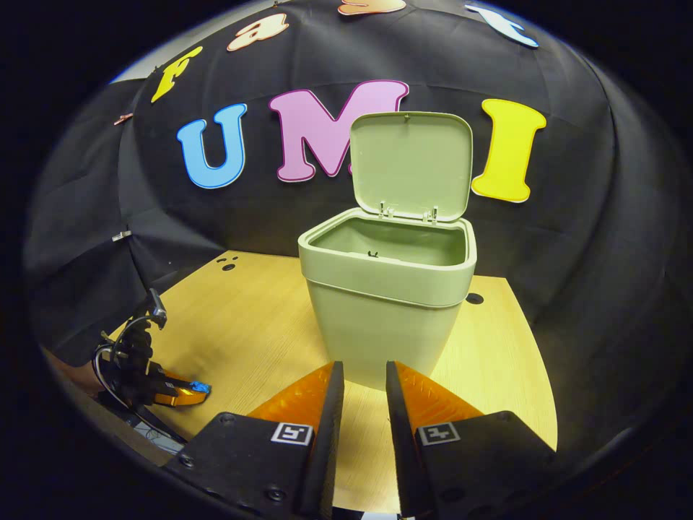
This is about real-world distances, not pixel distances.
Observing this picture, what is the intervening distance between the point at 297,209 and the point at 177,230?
58.7cm

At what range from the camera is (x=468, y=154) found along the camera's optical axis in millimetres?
265

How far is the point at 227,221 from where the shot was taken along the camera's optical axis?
0.74 metres

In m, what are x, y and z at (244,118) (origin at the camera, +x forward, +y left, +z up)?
(0.471, 0.291, 0.441)

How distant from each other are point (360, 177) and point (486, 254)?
0.45 m

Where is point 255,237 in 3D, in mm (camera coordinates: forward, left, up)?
(775, 323, 90)

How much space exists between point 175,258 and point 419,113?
104.8 cm

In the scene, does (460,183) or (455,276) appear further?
(460,183)

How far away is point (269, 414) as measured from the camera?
0.08 m

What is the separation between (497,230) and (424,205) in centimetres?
32.3

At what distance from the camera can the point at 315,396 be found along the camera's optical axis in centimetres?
9.8

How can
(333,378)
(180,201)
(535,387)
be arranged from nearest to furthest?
(333,378)
(535,387)
(180,201)

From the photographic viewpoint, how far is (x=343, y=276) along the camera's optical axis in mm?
232

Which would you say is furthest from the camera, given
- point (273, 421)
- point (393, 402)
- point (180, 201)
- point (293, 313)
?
point (180, 201)

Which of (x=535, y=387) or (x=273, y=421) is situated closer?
(x=273, y=421)

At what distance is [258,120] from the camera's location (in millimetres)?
474

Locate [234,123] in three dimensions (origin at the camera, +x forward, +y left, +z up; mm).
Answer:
(478, 324, 433)

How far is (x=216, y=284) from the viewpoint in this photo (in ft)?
2.23

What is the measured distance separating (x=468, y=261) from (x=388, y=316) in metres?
0.10

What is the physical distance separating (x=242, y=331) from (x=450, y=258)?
48.3 centimetres

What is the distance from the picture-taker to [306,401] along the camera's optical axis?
92 millimetres

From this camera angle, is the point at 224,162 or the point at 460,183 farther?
the point at 224,162

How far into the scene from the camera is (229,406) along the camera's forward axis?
293 millimetres
